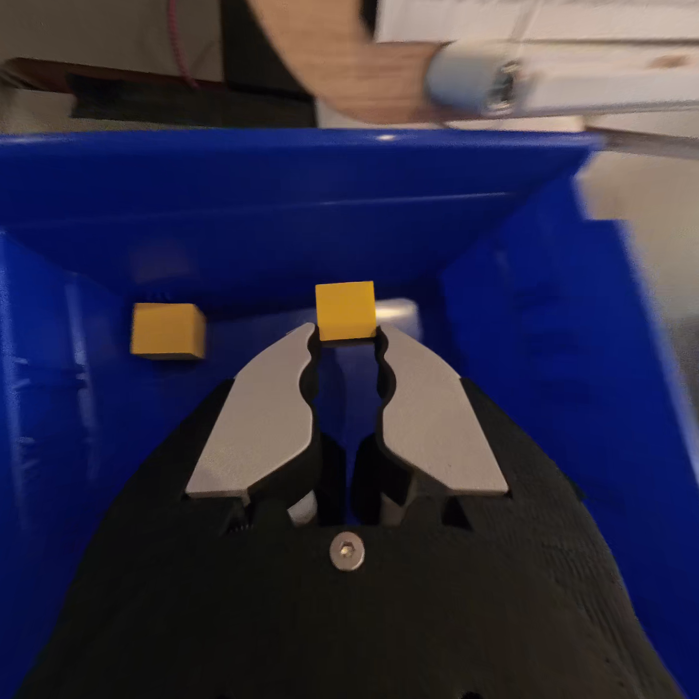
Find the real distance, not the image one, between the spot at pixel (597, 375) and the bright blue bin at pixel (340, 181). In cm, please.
12.9

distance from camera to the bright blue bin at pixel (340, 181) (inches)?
4.0

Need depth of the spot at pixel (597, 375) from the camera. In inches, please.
4.8

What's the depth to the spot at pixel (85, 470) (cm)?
10.3

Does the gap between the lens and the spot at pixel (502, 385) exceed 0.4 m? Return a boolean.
false

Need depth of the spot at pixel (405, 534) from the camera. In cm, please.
5.2

